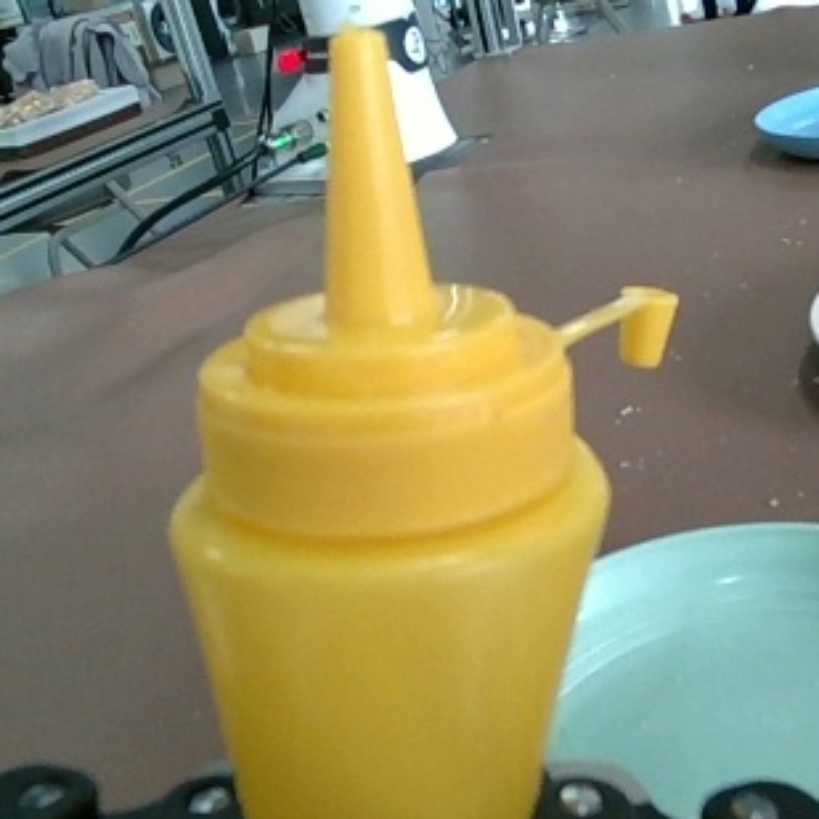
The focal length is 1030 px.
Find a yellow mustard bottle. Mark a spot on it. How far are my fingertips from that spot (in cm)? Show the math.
Where the fingertips would meet: at (448, 725), depth ≈ 16.4 cm
Yellow mustard bottle: at (388, 526), depth ≈ 8.7 cm
Forward = object depth − fingertip depth = 8.7 − 16.4 = -7.7 cm
Right of the fingertips ≈ 0.0 cm
Down from the fingertips ≈ -4.5 cm
Distance = √(forward² + right² + down²) = √((-7.7)² + 0.0² + (-4.5)²) = 8.9 cm
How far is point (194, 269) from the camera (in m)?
0.900
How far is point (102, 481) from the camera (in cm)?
56.1
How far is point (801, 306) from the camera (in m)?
0.586
